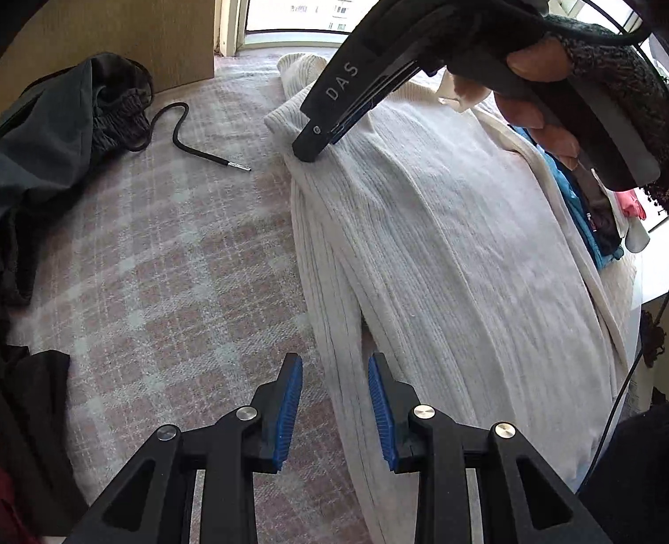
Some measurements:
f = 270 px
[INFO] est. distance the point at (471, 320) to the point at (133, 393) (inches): 8.6
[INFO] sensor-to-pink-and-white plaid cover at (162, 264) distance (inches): 5.9
